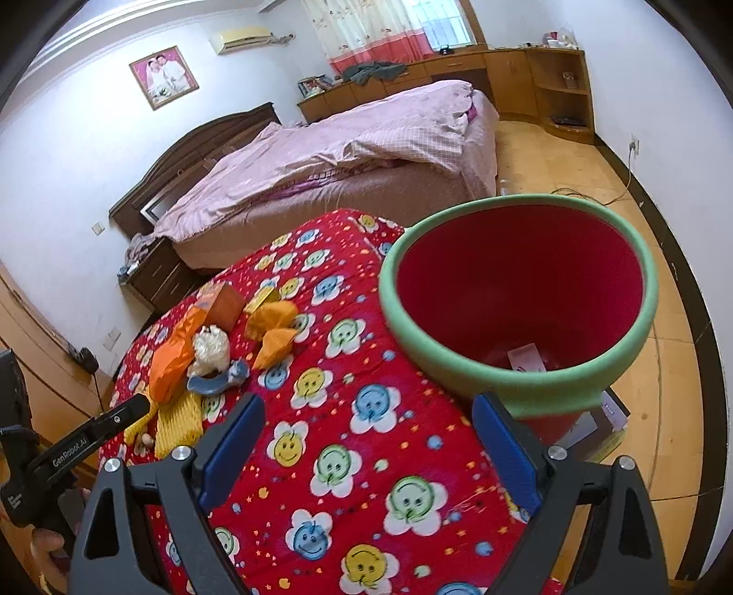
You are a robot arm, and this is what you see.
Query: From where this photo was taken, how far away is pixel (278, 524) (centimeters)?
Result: Maybe 15.1 cm.
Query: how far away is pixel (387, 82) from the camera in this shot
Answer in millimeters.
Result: It's 2214 mm away.
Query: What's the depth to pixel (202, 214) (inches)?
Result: It's roughly 53.7 in from the lens.
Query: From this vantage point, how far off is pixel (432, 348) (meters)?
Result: It's about 0.174 m away.
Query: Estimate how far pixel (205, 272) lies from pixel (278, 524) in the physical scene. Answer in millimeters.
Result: 1936 mm
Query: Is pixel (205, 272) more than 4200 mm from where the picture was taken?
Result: No.
